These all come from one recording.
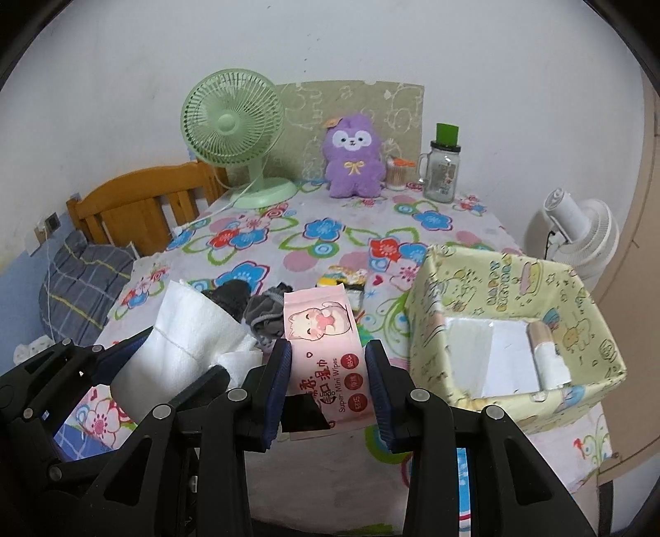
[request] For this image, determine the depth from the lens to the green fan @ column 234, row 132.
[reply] It's about 39.6 centimeters away.
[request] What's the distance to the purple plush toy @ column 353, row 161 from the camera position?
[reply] The depth is 51.4 centimeters.
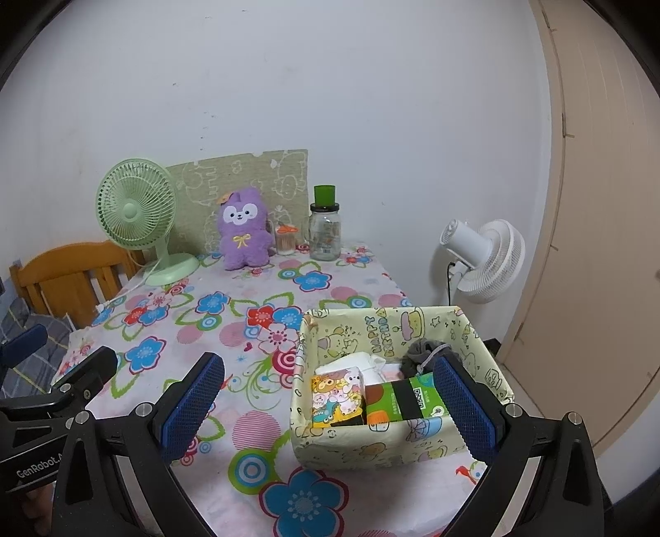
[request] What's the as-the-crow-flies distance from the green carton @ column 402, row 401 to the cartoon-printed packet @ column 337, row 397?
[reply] Estimated: 6.2 centimeters.
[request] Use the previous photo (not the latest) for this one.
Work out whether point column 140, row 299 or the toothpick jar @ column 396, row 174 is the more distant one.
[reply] I think the toothpick jar @ column 396, row 174.
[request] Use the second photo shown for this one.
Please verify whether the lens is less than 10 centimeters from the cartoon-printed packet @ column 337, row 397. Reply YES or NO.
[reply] NO
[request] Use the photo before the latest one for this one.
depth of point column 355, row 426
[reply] 10.3 centimeters from the camera.
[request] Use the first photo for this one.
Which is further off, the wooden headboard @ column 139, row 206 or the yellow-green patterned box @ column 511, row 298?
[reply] The wooden headboard is further.
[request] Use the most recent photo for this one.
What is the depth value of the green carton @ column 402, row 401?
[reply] Close to 20.1 centimeters.
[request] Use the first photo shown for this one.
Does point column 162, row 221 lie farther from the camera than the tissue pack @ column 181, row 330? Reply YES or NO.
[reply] YES
